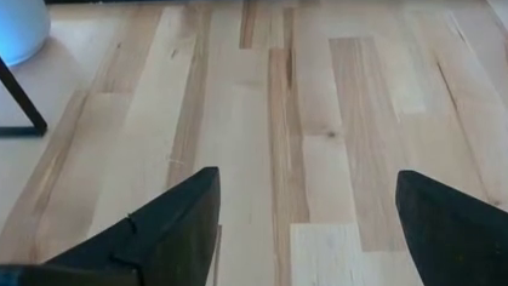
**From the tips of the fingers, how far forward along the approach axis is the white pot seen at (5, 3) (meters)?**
Estimated 0.246 meters.

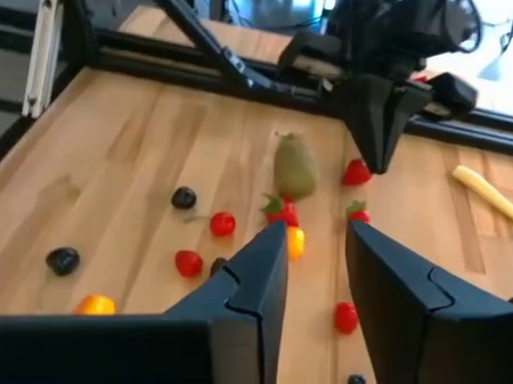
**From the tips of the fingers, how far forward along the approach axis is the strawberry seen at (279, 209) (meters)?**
Estimated 0.253 meters.

